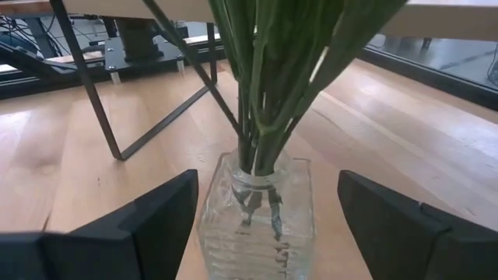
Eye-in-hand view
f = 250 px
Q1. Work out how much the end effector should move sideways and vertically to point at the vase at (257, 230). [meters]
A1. Go 0.007 m left and 0.021 m down.

